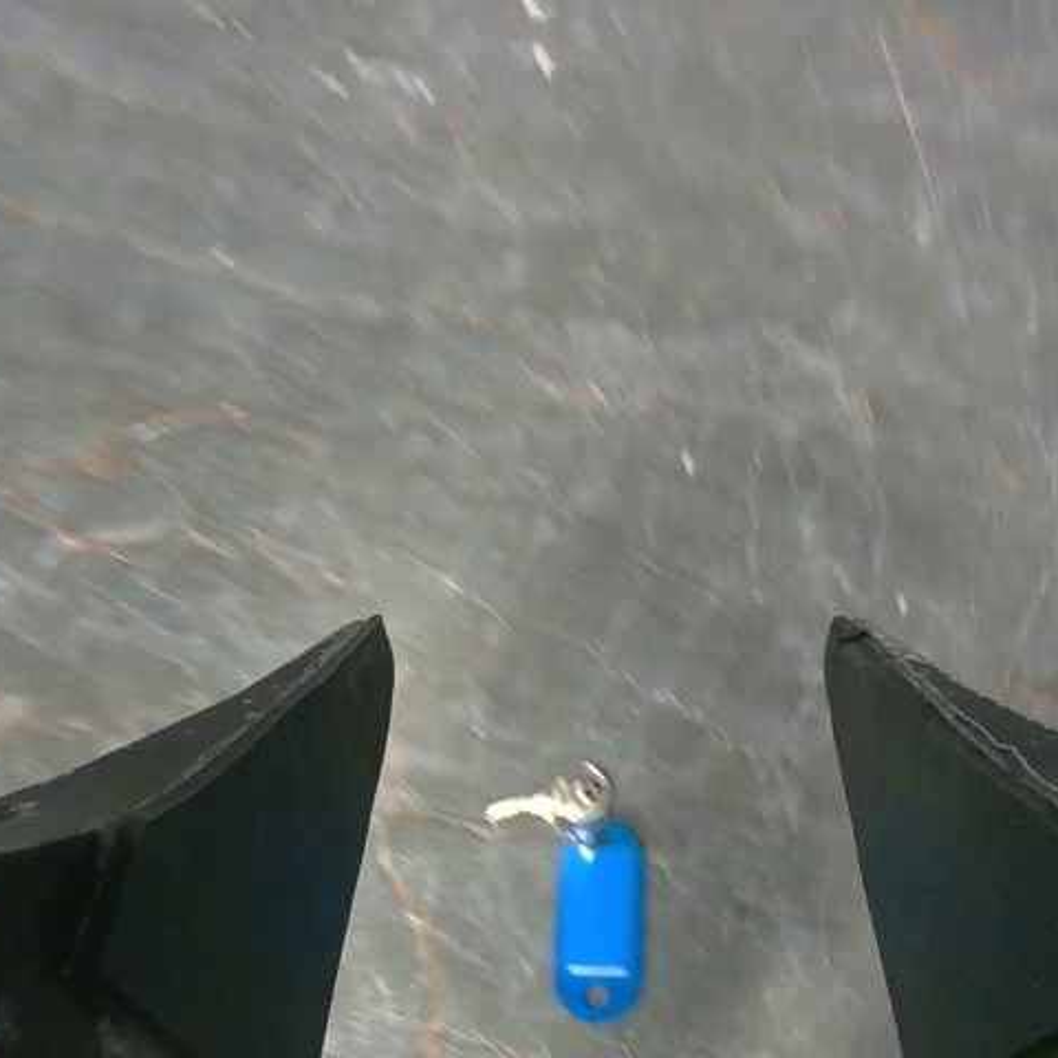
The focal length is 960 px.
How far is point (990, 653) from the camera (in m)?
0.26
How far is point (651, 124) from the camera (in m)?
0.32
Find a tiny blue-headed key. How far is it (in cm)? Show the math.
Position in the image: (605, 860)
Endpoints: (548, 790), (631, 1003)
Apparent size = √((631 - 548)² + (1003 - 790)²) = 229 px
Physical size ≈ 5.6 cm
Depth = focal length · physical size / apparent size = 960 · 5.6 / 229 = 23.5 cm
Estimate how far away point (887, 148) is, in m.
0.31
